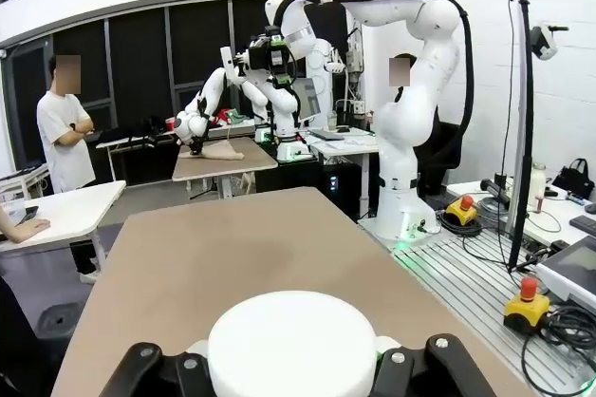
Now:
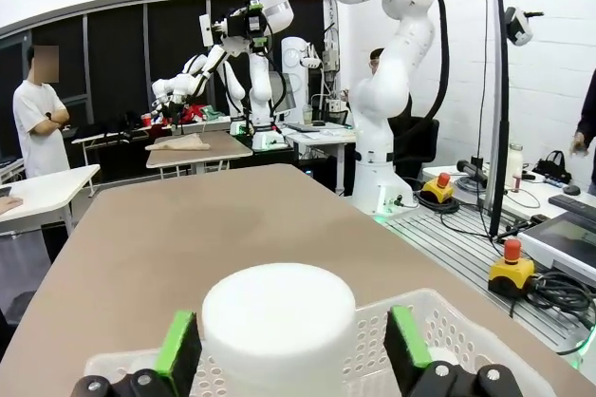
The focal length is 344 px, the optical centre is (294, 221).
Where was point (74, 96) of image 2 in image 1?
[97, 100]
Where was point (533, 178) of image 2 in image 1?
[556, 194]
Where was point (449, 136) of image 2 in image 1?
[473, 139]
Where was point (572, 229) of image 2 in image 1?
[591, 257]
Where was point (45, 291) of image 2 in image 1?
[82, 334]
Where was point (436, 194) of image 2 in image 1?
[458, 216]
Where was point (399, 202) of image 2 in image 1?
[422, 228]
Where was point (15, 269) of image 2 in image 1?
[42, 274]
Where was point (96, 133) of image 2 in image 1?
[120, 137]
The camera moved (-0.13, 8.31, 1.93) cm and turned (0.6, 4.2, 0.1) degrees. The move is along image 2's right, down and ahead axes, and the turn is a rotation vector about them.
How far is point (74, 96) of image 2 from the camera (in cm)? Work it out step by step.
Same point in image 1: (97, 100)
Lens distortion: too large to triangulate
Depth ≈ 412.5 cm
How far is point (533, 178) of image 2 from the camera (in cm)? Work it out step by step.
Same point in image 1: (556, 194)
Lens distortion: too large to triangulate
Depth ≈ 120.2 cm
